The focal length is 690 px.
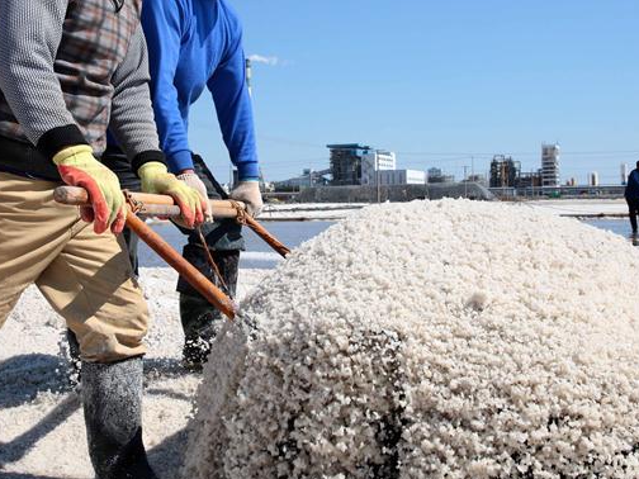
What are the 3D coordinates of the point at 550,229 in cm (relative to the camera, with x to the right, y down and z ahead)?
(65, -3, 193)

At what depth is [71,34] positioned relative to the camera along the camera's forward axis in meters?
1.98

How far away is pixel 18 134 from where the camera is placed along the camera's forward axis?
1898mm

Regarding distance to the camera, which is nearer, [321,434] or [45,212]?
[321,434]

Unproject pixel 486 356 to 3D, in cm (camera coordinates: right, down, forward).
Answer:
(36, 25, 150)

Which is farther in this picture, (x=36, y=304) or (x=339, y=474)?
(x=36, y=304)

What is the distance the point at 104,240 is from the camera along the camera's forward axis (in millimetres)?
2084

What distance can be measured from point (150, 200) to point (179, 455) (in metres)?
0.89

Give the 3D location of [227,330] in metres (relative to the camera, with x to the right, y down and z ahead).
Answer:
(-0.24, 0.24, 1.86)

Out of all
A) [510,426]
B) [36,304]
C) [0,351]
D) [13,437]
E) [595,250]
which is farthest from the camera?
[36,304]

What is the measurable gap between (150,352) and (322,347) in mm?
2433

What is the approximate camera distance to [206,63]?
3.15 meters

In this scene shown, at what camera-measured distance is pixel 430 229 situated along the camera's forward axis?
1.89 metres

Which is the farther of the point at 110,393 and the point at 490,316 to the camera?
the point at 110,393

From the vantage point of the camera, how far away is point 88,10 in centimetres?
199

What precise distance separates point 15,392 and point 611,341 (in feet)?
8.80

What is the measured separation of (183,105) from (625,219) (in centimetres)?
1679

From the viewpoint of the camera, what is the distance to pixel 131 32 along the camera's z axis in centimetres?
219

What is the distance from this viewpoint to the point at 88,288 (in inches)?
79.3

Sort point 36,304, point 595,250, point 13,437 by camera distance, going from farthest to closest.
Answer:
point 36,304
point 13,437
point 595,250

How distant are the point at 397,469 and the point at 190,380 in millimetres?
1800

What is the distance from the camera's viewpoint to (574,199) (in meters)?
32.3

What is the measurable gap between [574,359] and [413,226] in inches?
23.0
